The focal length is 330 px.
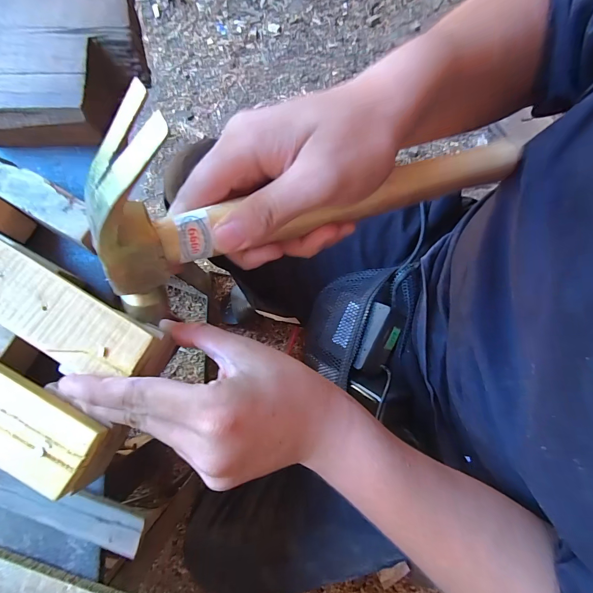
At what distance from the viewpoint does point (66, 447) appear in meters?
0.172

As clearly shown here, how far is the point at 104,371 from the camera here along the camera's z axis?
181mm

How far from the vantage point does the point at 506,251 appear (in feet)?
0.809

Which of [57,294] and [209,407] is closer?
[209,407]

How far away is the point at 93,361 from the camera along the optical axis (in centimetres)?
18.1

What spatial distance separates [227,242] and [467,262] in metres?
0.217

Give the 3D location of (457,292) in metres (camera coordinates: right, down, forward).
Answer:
(0.138, -0.001, 0.302)

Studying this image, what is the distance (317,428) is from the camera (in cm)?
19.6

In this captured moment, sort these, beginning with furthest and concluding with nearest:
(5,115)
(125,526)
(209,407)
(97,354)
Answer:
1. (5,115)
2. (125,526)
3. (97,354)
4. (209,407)

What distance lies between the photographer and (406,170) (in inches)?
9.11

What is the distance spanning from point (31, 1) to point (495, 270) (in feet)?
1.241

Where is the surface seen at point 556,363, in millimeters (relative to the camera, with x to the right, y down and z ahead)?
(142, 38, 191)

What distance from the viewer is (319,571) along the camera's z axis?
1.239 feet

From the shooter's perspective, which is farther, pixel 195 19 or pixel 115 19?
pixel 195 19

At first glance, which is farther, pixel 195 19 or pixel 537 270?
pixel 195 19

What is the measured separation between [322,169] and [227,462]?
153 mm

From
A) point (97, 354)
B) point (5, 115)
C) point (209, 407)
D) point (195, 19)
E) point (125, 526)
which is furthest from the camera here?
point (195, 19)

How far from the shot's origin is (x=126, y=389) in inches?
6.54

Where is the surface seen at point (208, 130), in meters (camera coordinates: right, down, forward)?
(-0.286, -0.523, 1.087)

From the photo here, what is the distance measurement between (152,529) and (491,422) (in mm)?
596

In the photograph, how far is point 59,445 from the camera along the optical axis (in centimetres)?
17.2

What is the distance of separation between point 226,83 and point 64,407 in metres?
1.209

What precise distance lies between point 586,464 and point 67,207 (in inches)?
13.31
